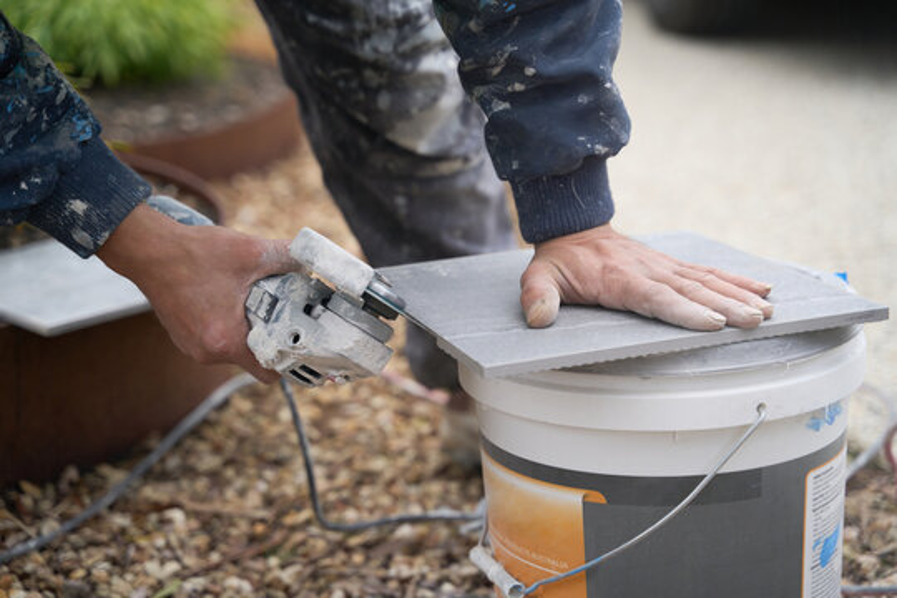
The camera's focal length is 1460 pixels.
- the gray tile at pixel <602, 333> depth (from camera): 105 cm.
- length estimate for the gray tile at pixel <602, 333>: 35 cm.
